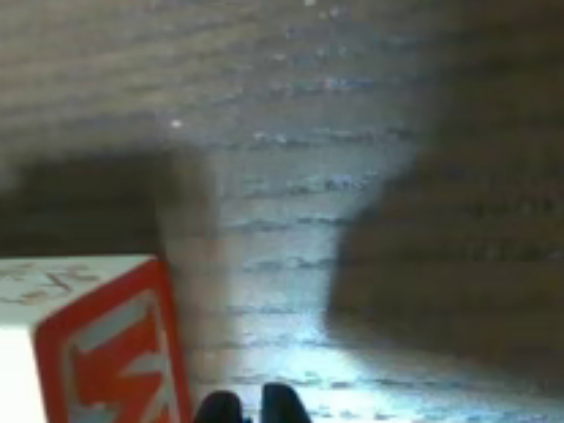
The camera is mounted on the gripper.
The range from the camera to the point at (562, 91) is 4 inches.
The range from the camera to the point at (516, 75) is 4 inches.
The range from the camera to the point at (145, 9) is 4 inches.
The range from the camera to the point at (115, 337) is 4 inches.
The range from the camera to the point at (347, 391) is 5 inches.
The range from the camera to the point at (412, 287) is 4 inches.
